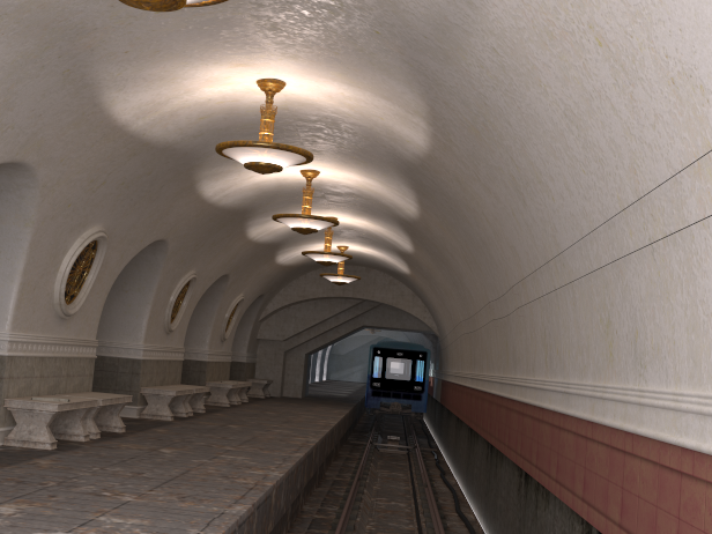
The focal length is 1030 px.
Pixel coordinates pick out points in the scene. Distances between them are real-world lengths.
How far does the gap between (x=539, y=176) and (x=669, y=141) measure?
297cm

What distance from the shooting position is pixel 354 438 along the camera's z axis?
30.7 m

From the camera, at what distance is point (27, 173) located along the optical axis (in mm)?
10080

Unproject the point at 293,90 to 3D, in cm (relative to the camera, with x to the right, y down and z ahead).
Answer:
(-66, -185, 1074)

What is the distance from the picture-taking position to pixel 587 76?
5.37m

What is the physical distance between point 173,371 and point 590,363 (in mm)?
13317

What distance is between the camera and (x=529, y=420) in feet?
33.9

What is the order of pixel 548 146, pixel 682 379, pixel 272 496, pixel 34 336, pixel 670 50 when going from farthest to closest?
pixel 34 336
pixel 272 496
pixel 548 146
pixel 682 379
pixel 670 50

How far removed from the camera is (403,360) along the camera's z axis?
36095 millimetres

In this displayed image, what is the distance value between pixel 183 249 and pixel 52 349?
15.8ft

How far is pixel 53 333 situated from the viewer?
12.5 metres

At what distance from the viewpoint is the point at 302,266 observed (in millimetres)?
27696

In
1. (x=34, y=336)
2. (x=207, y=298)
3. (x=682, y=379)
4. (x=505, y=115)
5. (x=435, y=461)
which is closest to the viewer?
(x=682, y=379)

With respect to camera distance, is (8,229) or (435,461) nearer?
(8,229)

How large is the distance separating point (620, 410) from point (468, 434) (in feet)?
44.2

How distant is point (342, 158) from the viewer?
14.0 m

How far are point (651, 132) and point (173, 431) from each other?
11.2 metres

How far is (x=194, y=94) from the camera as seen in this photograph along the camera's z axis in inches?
419

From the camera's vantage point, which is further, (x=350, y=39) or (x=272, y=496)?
(x=272, y=496)

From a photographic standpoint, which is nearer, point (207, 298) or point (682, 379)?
point (682, 379)

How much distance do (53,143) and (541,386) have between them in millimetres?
5199

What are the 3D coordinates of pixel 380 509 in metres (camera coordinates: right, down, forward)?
(0.41, 4.02, 17.04)

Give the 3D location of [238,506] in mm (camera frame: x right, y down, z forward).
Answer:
(-941, 1921, 8178)
